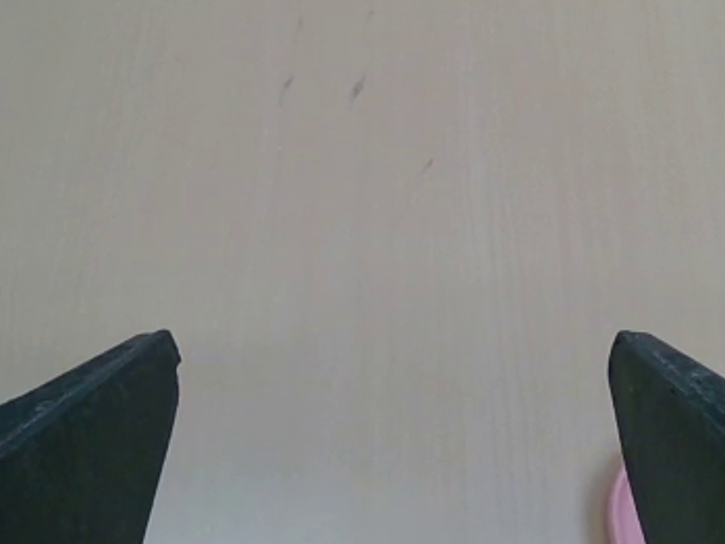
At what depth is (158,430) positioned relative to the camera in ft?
0.47

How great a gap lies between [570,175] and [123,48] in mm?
223

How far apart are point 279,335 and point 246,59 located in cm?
14.7

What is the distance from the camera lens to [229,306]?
1.108 ft

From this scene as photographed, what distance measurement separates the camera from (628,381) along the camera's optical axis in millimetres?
139

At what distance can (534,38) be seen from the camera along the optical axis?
0.41 metres

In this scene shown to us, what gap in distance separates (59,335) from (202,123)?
116 mm

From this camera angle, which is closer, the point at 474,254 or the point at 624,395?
the point at 624,395

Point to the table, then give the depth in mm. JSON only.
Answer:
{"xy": [441, 102], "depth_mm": 390}

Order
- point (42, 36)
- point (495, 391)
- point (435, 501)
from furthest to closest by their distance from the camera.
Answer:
1. point (42, 36)
2. point (495, 391)
3. point (435, 501)

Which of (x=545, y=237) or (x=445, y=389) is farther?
(x=545, y=237)

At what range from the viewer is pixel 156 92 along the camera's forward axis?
388 mm

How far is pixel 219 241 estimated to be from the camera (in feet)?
1.15

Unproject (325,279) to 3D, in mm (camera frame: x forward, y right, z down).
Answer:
(344, -15, 3)

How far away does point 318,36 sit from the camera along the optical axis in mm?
408

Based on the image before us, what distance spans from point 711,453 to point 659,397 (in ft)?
0.07

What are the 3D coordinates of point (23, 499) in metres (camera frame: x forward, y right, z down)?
(0.097, -0.039, 0.026)

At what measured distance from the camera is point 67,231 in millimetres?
352
